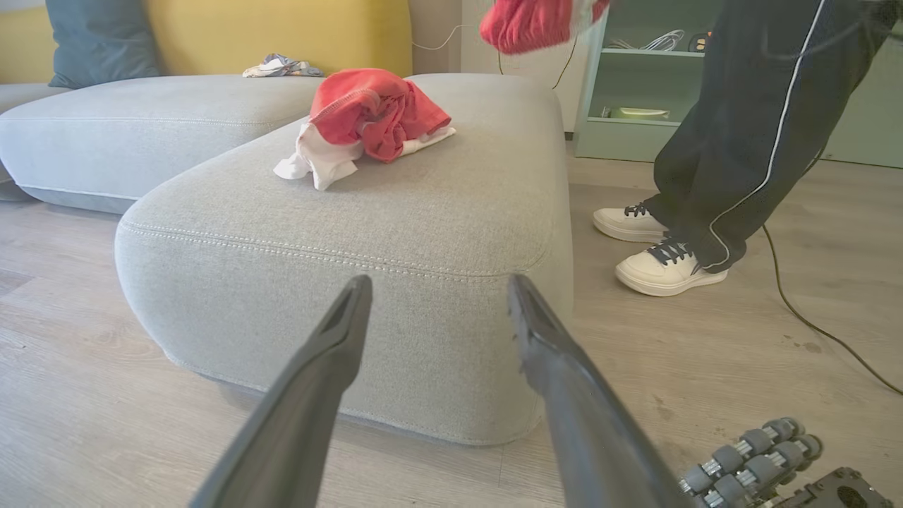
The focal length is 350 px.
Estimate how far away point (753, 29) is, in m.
0.52
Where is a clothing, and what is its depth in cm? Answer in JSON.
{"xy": [277, 65], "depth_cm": 107.9}
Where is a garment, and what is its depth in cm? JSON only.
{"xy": [782, 78], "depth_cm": 52.0}
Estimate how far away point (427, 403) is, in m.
0.37
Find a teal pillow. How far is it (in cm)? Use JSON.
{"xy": [104, 53], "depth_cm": 118.4}
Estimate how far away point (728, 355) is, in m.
0.64
